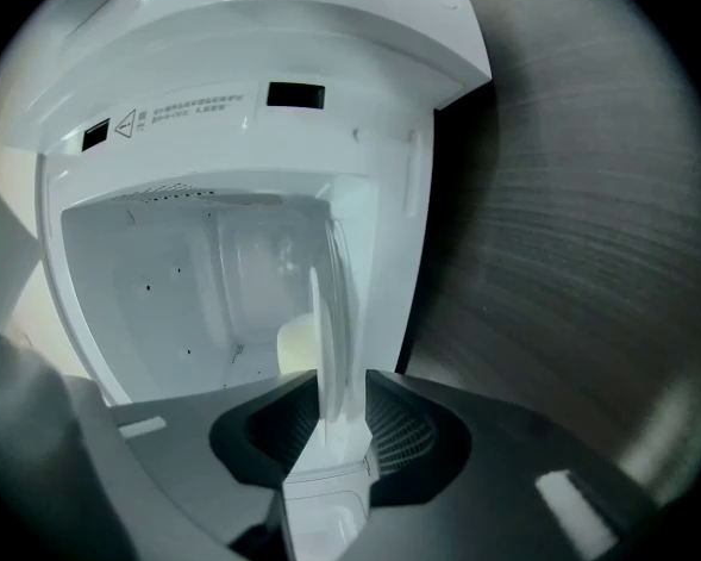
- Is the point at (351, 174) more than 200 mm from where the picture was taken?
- no
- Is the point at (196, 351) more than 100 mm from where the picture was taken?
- yes
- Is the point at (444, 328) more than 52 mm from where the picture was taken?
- yes
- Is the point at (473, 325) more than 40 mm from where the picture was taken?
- yes
